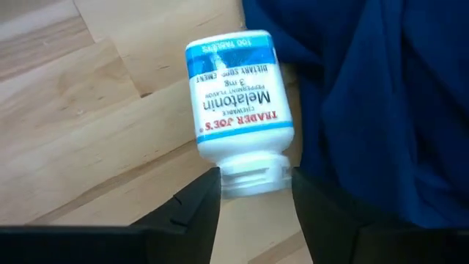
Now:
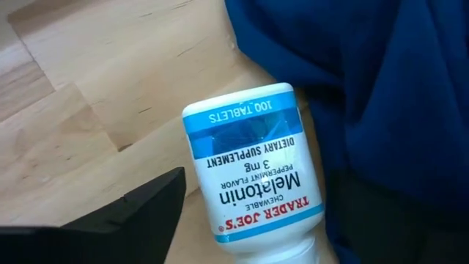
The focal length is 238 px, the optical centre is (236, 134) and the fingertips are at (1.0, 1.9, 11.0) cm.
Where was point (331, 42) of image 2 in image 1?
[316, 27]
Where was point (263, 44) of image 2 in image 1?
[265, 23]
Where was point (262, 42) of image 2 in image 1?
[265, 22]
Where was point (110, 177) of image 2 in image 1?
[131, 118]
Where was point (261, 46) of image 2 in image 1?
[263, 25]
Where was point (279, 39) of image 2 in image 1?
[278, 20]
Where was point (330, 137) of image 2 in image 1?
[311, 107]
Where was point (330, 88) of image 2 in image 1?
[314, 66]
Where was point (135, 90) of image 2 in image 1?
[159, 50]
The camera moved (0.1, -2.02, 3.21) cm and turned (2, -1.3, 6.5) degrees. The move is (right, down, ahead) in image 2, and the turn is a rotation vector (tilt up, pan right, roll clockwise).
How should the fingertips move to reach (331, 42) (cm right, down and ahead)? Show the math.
Same point in image 1: (316, 27)
Lens distortion: small
Corrected for the turn = (316, 27) rotated by (-2, 1.3, -6.5) degrees = (309, 28)
Shift in x = 309 - 331 = -22 px
Pixels from centre = 309 - 236 = 73 px
Depth = (focal length × move right - pixels from centre × move ahead) / shift = (238 × 0.1 - 73 × 3.21) / (-22) = (23.8 - 234.33) / (-22) = -210.53 / (-22) = 9.6 cm
Right of the camera = (x - centre x) × depth / focal length = (331 - 236) × 9.6 / 238 = 3.8 cm
Down from the camera = (y - centre y) × depth / focal length = (42 - 134) × 9.6 / 238 = -3.7 cm
Offset = (right, down, depth) - fingertips = (3.8, -3.7, 9.6) - (1.0, 1.9, 11.0) = (2.8, -5.6, -1.4) cm
Would the fingertips close on that exact spot? no
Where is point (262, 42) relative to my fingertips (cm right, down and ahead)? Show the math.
Same point in image 1: (265, 22)
Lens distortion: small, but there's too little parallax to triangulate reliably
Depth by eye ≈ 12.1 cm
Right of the camera = (x - centre x) × depth / focal length = (262 - 236) × 12.1 / 238 = 1.3 cm
Down from the camera = (y - centre y) × depth / focal length = (42 - 134) × 12.1 / 238 = -4.7 cm
Offset = (right, down, depth) - fingertips = (1.3, -4.7, 12.1) - (1.0, 1.9, 11.0) = (0.3, -6.6, 1.1) cm
Would the fingertips close on that exact spot? no
